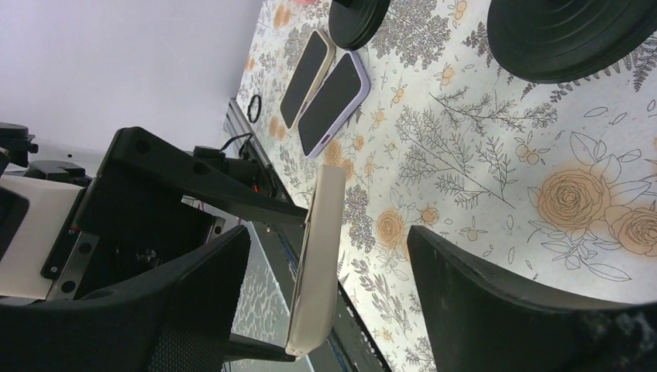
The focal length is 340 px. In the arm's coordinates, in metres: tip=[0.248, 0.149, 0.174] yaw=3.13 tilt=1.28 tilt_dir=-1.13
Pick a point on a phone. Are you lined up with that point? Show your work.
Phone: at (318, 256)
Going straight down, the gripper lands at: (523, 235)
Offset right in the picture ≈ 0.018 m, after correcting for the viewing angle (in raw pixels, the point is left of the landing spot)
Offset up in the picture ≈ -0.011 m
Picture right, in the arm's axes = (cos(yaw), sin(yaw)) = (cos(3.13), sin(3.13)) = (-1.000, 0.012)
Picture up, in the arm's axes = (-sin(yaw), cos(yaw)) = (-0.012, -1.000)
Move = offset right × picture right + offset up × picture up = 0.018 × (-1.000, 0.012) + (-0.011) × (-0.012, -1.000) = (-0.018, 0.011) m
Goal = tip + move = (0.248, 0.149) + (-0.018, 0.011) = (0.230, 0.160) m
Distance to move = √((-0.018)² + 0.011²) = 0.021 m
Lined up (within 0.02 m)? 0.021 ≥ 0.02, so no
